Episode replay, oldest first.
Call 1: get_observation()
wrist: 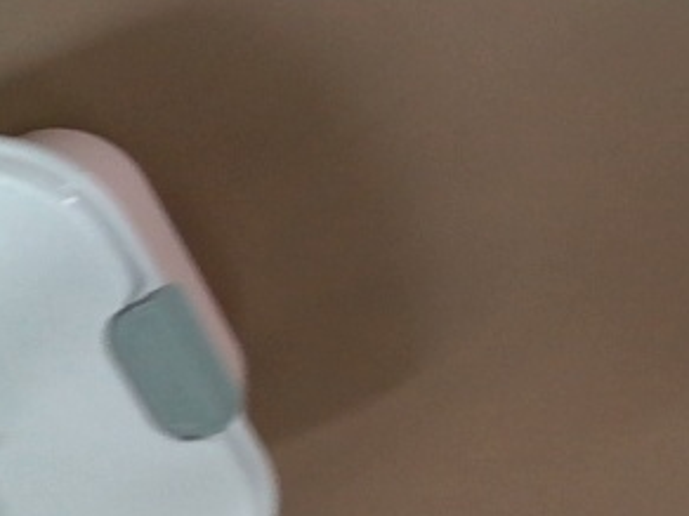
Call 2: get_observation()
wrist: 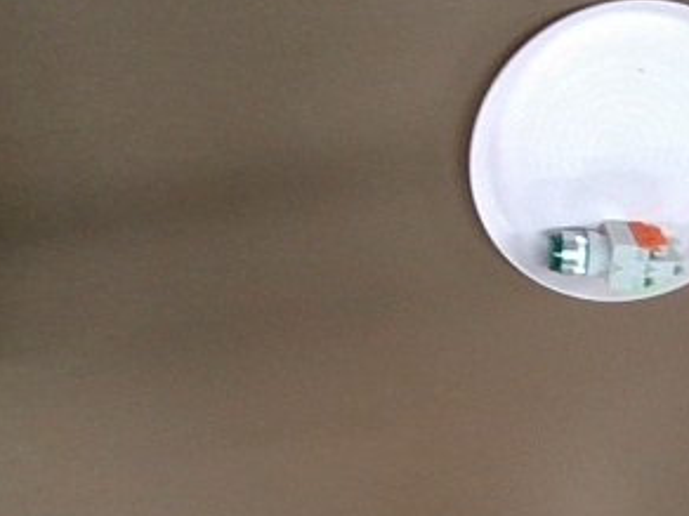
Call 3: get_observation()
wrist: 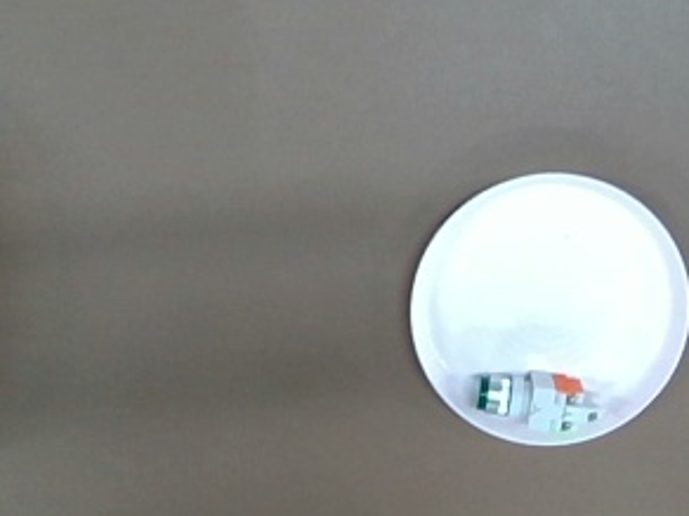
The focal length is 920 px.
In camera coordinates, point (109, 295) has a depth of 64 cm.
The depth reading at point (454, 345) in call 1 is 55 cm.
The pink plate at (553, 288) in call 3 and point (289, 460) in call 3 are 22 cm apart.
